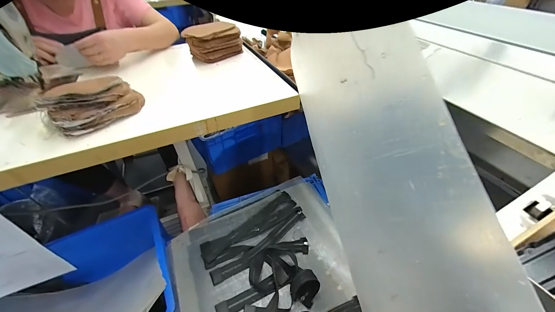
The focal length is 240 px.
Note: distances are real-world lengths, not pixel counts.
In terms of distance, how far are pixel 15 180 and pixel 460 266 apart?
2.087 ft

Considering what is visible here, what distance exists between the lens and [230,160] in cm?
102.7

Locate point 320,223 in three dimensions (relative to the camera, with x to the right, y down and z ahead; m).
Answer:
(0.122, 0.191, 0.667)

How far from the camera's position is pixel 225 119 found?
511 millimetres

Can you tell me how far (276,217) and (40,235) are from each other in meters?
0.81

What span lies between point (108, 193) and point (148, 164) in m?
0.64

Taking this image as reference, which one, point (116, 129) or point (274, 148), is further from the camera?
point (274, 148)

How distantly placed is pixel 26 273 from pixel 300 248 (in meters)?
0.62

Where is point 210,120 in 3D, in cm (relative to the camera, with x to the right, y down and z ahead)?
(-14.2, -7.6, 49.5)

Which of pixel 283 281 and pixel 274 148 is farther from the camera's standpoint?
pixel 274 148

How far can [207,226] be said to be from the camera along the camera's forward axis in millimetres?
677

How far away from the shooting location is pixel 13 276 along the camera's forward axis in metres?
0.52

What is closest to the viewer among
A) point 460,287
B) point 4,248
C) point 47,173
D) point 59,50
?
point 460,287

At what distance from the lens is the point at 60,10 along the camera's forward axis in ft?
2.58

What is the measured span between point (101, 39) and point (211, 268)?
0.69 metres

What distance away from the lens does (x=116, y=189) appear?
41.58 inches

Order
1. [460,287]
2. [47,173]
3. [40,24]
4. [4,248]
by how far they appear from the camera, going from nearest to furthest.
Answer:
[460,287] < [47,173] < [4,248] < [40,24]

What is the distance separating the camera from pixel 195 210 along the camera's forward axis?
2.733 ft

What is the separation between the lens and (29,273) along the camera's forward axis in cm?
51.8

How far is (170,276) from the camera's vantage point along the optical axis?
601mm

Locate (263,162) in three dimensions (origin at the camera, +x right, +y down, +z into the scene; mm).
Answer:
(-71, 31, 1200)

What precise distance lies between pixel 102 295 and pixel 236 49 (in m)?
0.86
